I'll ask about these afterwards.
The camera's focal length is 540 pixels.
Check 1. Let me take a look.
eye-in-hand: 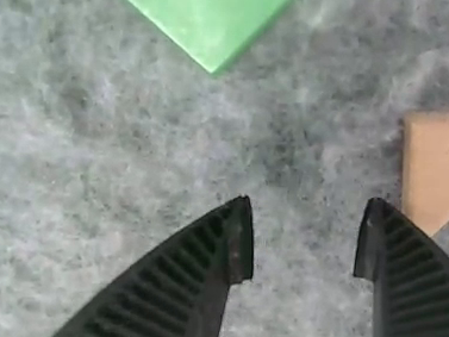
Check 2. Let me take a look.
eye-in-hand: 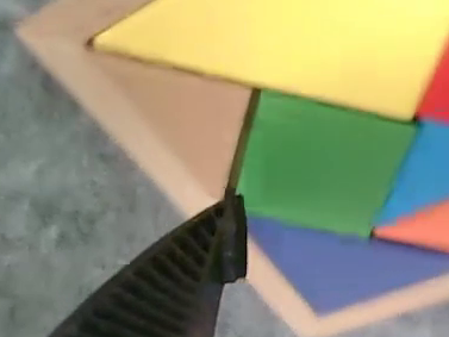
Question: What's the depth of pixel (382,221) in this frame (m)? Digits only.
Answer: 0.136

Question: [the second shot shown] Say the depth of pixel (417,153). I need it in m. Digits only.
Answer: 0.121

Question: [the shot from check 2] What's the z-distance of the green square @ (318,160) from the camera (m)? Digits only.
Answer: 0.124

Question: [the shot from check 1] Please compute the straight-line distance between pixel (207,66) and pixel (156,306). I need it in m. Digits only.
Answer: 0.051

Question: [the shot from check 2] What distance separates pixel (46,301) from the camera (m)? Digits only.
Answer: 0.182

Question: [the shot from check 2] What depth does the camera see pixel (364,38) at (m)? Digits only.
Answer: 0.105

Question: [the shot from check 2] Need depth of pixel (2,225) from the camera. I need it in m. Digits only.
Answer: 0.163

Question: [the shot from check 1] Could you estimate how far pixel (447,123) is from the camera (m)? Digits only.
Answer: 0.115

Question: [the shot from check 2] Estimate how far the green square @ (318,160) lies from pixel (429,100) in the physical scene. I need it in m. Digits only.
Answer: 0.029

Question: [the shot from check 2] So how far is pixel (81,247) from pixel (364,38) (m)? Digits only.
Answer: 0.103

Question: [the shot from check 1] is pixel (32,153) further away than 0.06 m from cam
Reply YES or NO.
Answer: YES.

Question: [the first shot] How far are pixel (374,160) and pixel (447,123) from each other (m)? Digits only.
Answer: 0.020

